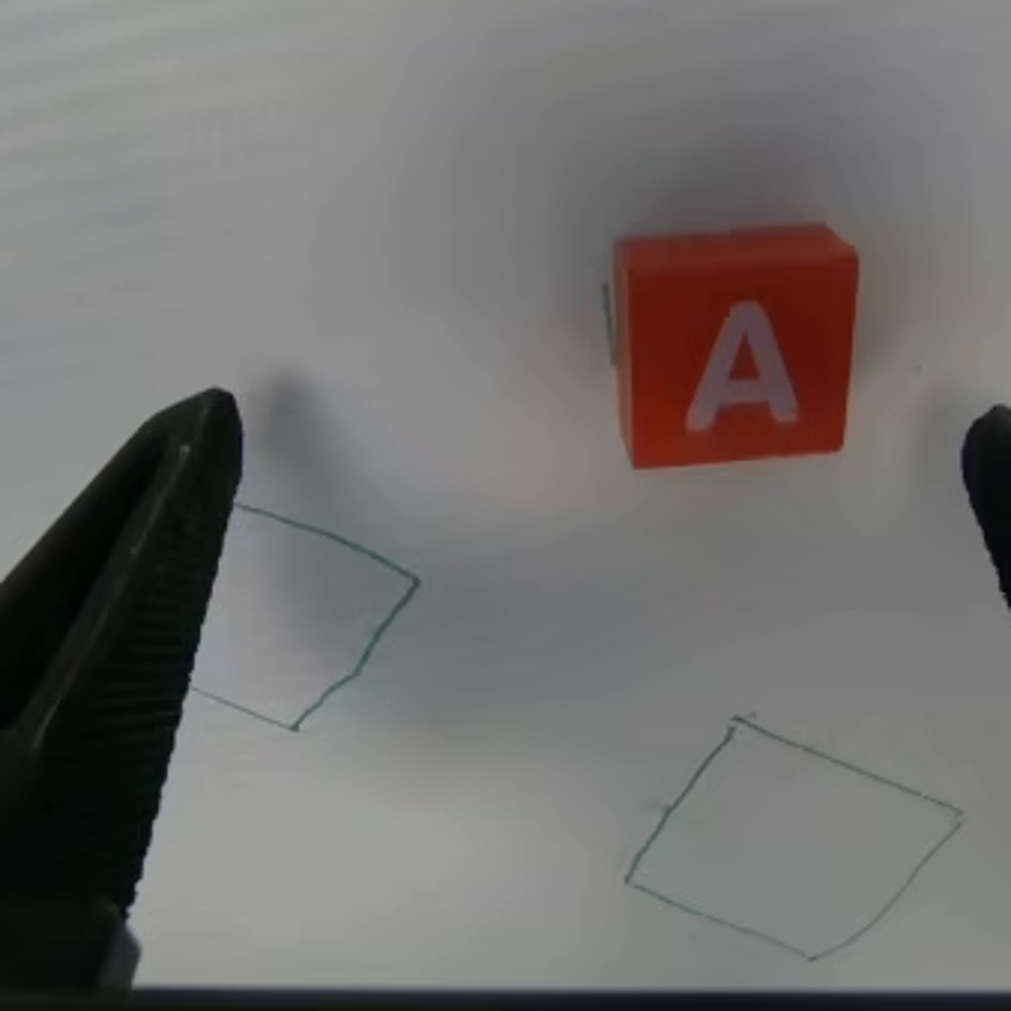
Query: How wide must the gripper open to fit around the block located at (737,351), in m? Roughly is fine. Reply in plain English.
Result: The physical width of the block located at (737,351) comes out to 0.03 metres.
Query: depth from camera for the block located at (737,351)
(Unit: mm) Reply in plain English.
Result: In camera coordinates, the block located at (737,351) has a depth of 121 millimetres.
